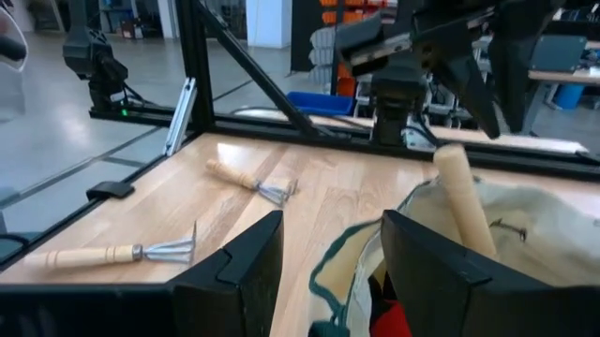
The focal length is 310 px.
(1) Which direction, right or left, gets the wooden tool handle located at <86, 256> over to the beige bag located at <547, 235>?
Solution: right
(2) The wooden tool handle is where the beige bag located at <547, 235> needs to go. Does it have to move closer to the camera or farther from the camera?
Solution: farther
